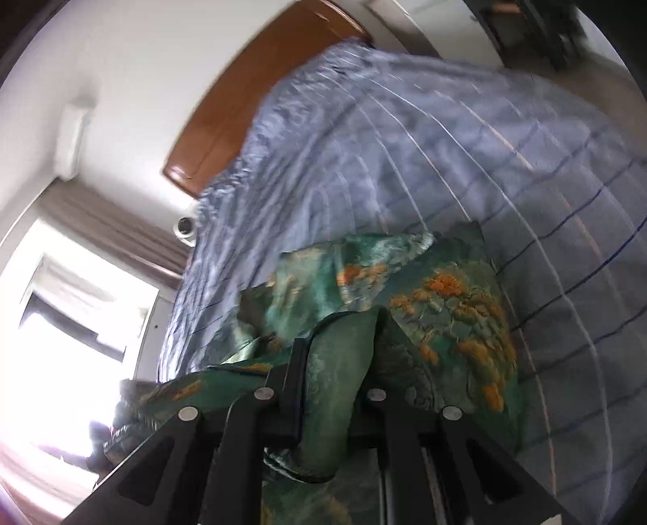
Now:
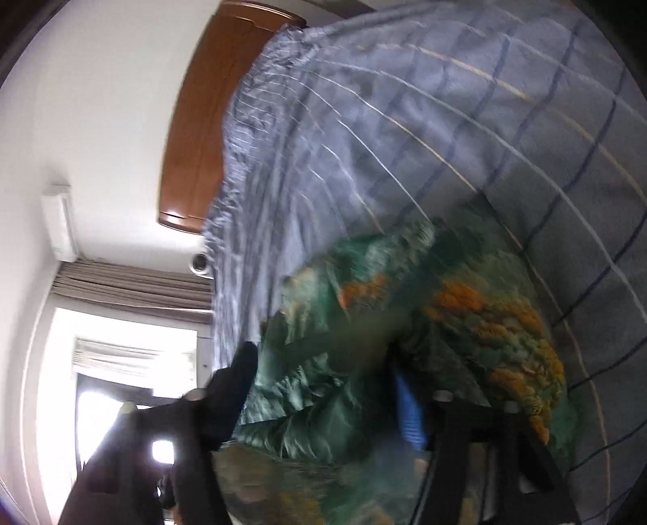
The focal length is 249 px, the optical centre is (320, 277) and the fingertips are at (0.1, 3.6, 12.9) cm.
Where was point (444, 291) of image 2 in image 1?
[434, 278]
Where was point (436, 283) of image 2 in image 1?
[429, 272]
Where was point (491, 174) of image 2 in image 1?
[488, 214]
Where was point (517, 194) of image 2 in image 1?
[503, 232]
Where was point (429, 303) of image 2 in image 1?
[420, 286]
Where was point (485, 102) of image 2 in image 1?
[501, 165]
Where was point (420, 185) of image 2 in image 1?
[430, 211]
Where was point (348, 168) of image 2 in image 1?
[374, 180]
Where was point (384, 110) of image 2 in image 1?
[420, 144]
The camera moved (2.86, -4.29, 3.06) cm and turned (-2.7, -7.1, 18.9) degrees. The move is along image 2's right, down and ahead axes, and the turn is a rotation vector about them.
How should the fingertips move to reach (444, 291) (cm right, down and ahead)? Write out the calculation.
Same point in image 1: (434, 278)
Lens distortion: too large to triangulate
Depth by eye: about 11.0 cm
Right of the camera: about 6.0 cm
Down from the camera: about 0.7 cm
From the fingertips = (right, down, depth) - fingertips = (6.0, 0.7, 11.0) - (0.1, 3.6, 12.9) = (5.9, -2.9, -1.9) cm
Between the fingers? no
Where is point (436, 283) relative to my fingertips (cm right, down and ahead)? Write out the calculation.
Same point in image 1: (429, 272)
Lens distortion: too large to triangulate
Depth by eye: about 11.2 cm
Right of the camera: about 5.6 cm
Down from the camera: about 0.3 cm
From the fingertips = (right, down, depth) - fingertips = (5.6, 0.3, 11.2) - (0.1, 3.6, 12.9) = (5.5, -3.3, -1.7) cm
Between the fingers? no
